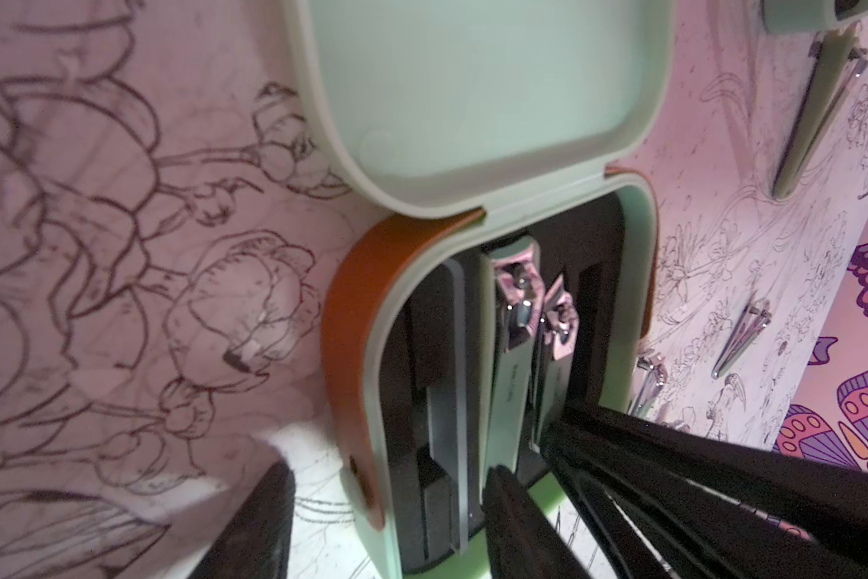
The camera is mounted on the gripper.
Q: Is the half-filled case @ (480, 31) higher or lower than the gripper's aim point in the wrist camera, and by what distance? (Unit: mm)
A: up: 90 mm
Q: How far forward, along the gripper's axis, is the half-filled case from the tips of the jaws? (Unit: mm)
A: 25 mm
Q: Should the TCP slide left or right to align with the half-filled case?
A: right
